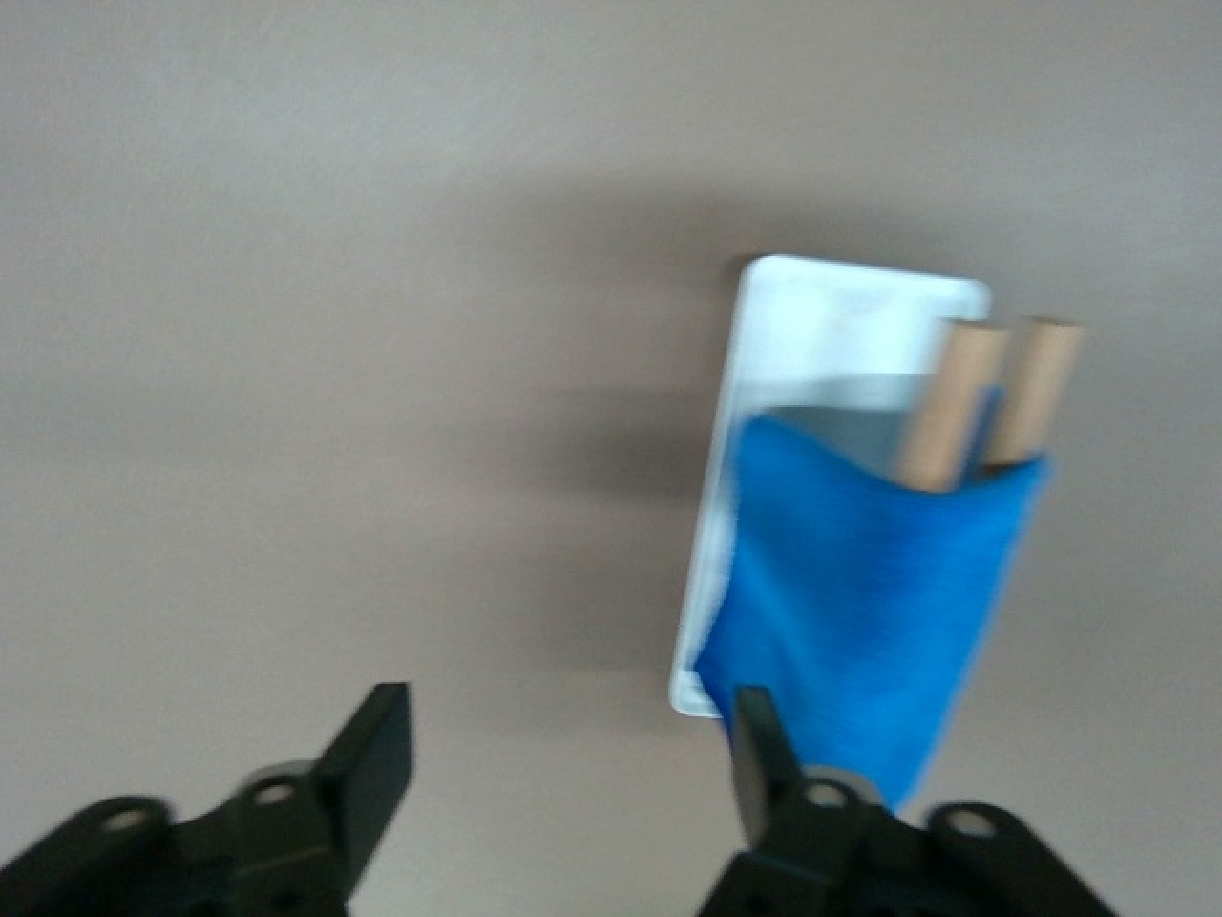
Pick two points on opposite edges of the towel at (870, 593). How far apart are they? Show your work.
Actual span ~ 9.6 cm
Endpoints: (735, 539), (980, 637)
Span in the image = sqrt((980 - 735)**2 + (637 - 539)**2) = 264 px
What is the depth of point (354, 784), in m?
0.123
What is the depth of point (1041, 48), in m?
0.296
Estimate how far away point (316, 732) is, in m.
0.387
